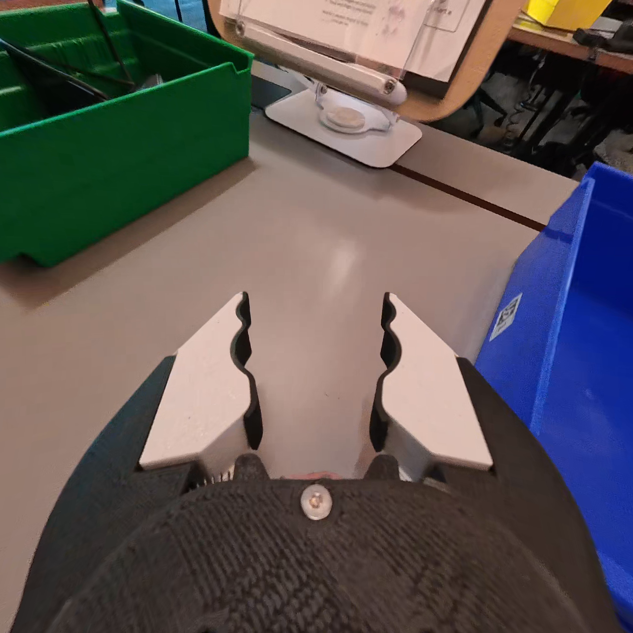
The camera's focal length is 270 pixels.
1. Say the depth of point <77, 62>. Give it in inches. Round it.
13 inches
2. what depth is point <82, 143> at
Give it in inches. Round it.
8 inches
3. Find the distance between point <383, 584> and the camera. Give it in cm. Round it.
4 centimetres
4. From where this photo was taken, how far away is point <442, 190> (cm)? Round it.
37 centimetres
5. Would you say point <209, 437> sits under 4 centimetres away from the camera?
nope
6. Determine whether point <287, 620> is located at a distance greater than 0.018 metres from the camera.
yep
